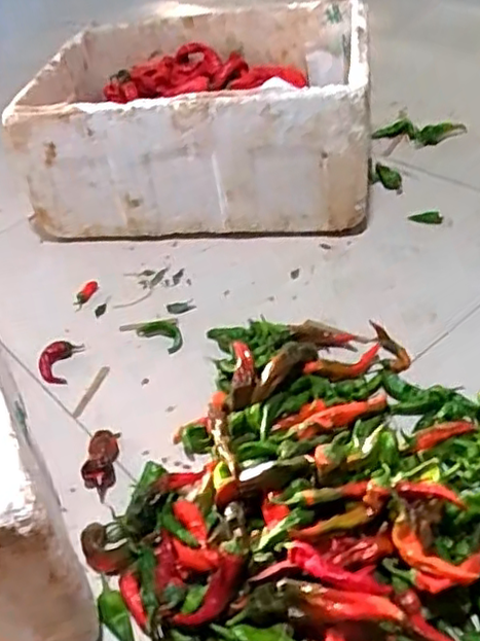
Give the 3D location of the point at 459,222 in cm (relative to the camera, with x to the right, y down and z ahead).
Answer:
(37.9, -16.8, 118.2)

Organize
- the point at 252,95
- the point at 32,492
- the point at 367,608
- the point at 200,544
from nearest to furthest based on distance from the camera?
the point at 32,492 < the point at 367,608 < the point at 200,544 < the point at 252,95

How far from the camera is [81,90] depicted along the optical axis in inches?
54.80

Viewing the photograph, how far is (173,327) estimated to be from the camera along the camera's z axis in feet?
3.350

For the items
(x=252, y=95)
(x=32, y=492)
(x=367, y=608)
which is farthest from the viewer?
(x=252, y=95)

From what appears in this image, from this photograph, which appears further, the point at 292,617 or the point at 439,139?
the point at 439,139

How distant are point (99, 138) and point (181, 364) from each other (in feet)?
1.351

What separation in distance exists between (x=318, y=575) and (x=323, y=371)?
338 mm

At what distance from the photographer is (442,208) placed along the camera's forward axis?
1.212 m

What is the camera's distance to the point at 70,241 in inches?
48.81

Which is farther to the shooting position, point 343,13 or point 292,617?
point 343,13

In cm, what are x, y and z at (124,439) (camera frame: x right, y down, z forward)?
(-15.2, 15.8, 86.8)

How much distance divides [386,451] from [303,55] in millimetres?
1016

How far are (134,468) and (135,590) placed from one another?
178mm

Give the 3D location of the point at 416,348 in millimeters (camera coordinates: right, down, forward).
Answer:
(251, 40, 964)

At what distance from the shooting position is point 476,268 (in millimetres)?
1082

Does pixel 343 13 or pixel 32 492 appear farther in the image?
pixel 343 13

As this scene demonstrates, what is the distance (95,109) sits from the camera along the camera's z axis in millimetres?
1087

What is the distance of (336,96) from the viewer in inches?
41.05

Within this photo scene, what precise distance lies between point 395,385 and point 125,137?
59.4cm

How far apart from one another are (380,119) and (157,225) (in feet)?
2.324

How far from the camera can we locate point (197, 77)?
56.23 inches

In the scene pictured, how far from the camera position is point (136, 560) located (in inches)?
28.03
